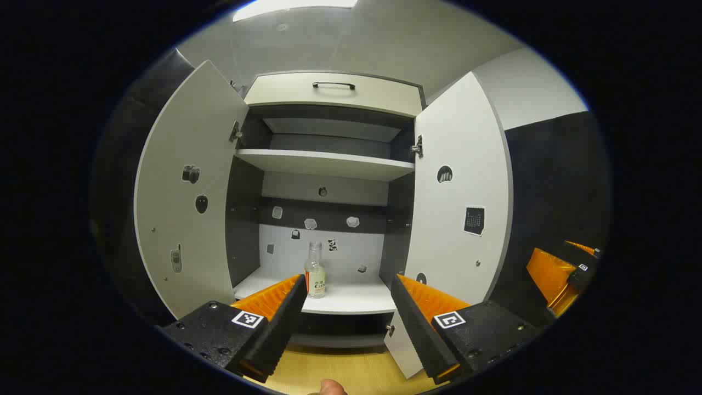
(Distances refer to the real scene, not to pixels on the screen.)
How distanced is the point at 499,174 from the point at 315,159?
389mm

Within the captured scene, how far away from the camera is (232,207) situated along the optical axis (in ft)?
1.28

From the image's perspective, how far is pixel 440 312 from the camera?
74mm

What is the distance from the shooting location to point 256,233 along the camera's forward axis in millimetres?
585

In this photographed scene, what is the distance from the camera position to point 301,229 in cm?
62.6

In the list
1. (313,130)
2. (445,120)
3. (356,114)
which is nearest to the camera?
(445,120)

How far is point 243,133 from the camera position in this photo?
14.28 inches

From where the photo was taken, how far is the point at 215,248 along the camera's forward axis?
0.29m

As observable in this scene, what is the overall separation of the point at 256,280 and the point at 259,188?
1.231 ft

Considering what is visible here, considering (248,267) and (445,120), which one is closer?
(445,120)

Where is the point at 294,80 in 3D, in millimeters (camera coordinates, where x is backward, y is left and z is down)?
(-360, 153, -377)

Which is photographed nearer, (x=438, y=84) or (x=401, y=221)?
(x=401, y=221)

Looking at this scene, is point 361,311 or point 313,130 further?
point 313,130

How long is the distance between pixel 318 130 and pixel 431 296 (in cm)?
63.1

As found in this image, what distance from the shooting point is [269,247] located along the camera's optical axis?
61.2 centimetres

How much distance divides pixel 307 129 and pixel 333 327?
81.2cm

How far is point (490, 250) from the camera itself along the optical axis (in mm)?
154

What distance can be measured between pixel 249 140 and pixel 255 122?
0.07 metres

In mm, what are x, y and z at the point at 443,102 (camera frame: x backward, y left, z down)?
(-262, -187, -220)

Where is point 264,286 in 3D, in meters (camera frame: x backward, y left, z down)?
(-0.446, 0.274, 0.313)

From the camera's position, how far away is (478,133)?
7.29 inches

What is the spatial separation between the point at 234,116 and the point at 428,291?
0.49 metres

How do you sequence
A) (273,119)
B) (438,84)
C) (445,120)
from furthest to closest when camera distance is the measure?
(438,84)
(273,119)
(445,120)
